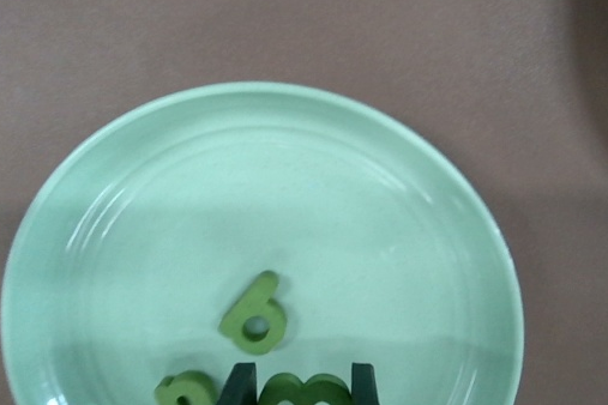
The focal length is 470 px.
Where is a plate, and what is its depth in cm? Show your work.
Location: (220, 185)
Endpoints: (6, 273), (508, 254)
Size in pixels = sqrt((508 - 6)**2 + (273 - 254)**2) = 502 px
Actual size ~ 18.3 cm
Depth = focal length * actual size / size in pixels = 470 * 18.3 / 502 = 17.1 cm
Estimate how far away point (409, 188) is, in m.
0.179
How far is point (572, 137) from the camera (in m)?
0.184
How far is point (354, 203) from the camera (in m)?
0.186
